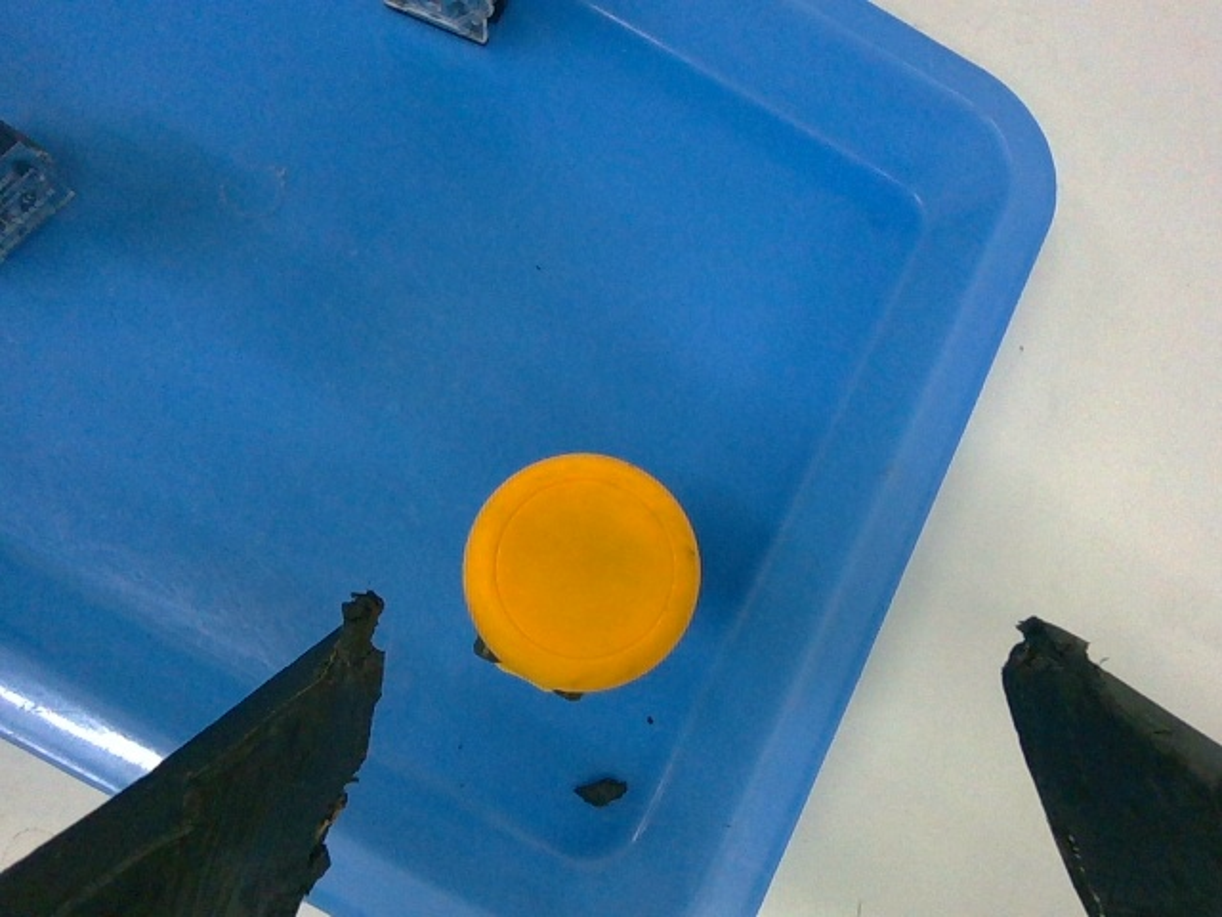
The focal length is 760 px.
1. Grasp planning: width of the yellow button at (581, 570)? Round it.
~4 cm
